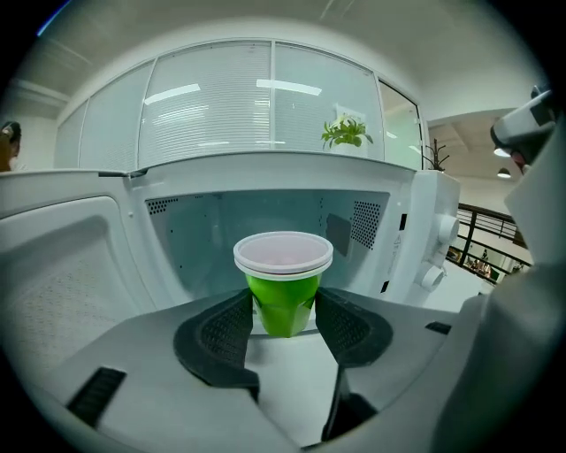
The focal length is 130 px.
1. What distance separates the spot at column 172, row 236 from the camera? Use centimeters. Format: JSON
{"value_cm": 14.8}
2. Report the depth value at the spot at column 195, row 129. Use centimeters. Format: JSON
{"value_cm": 78.2}
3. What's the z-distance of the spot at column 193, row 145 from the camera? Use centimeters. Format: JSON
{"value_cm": 81.3}
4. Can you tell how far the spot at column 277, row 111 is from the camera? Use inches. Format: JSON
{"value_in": 33.7}
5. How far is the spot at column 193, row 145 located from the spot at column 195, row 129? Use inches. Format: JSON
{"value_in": 5.0}
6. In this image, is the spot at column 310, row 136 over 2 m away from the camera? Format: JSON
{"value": false}
